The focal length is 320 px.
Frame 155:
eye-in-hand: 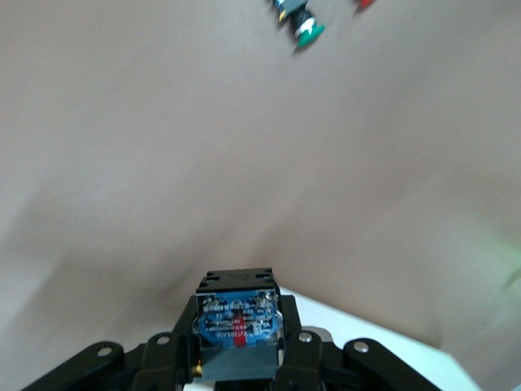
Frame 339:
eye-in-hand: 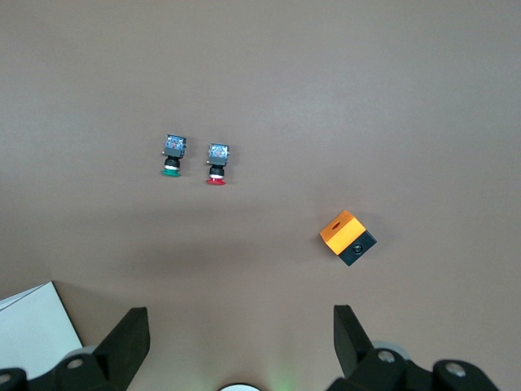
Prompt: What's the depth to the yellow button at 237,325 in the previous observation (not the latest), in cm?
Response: 13.2

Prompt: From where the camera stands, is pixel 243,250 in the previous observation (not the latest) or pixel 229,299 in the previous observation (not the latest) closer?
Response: pixel 229,299 in the previous observation (not the latest)

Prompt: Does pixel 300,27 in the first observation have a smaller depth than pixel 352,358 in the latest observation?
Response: No.

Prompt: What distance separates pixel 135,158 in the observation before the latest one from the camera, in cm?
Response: 43.5

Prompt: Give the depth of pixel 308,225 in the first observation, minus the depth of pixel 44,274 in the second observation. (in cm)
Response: -19.8

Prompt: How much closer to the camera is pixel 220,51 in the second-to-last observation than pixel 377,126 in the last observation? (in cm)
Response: 22.3

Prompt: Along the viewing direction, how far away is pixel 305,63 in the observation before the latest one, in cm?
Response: 41.5

